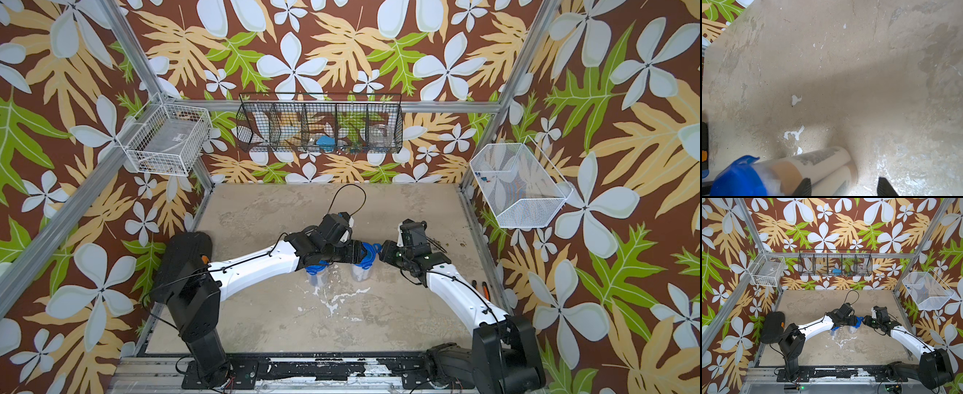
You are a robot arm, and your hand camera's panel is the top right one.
How far forward must the end effector still travel before its fingertips draw level with the toiletry kit seen at (817,161)? Report lengths in inches. 2.0 inches
How far do I need to slide sideways to line up with the toiletry kit seen at (817,161)? Report lengths in inches. Left: 1.2 inches
